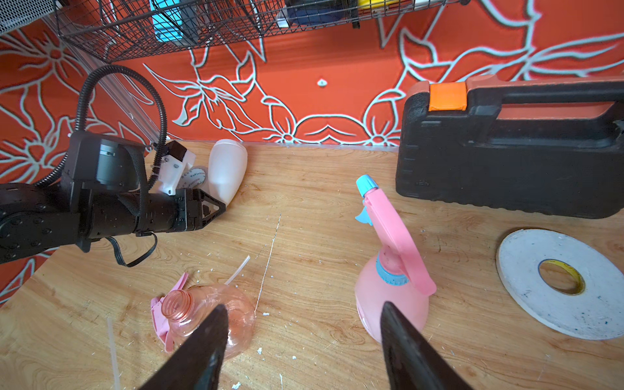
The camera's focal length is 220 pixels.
Would a small move of the gripper to the camera's left take it farther from the white tape roll?
Yes
If you reflected this image in a mirror held along its side edge, would the reflection show the pink bottle at x=374, y=296 to the left or right of the white tape roll?
Right
If the wrist turned the camera toward the black tool case at x=506, y=151, would it be turning left or right?
Right
If the two were slid sideways, each keeping its distance from the camera, until they overlapped in the picture, which of the pink-and-blue nozzle or the white tape roll would be partly hidden?
The white tape roll
Does the pink-and-blue nozzle fall short of being as close to the camera as the white tape roll?
No
A horizontal line sweeps down the photo from the top edge. Which of the pink bottle at x=374, y=296 or the pink-and-blue nozzle does it touch first?
The pink-and-blue nozzle
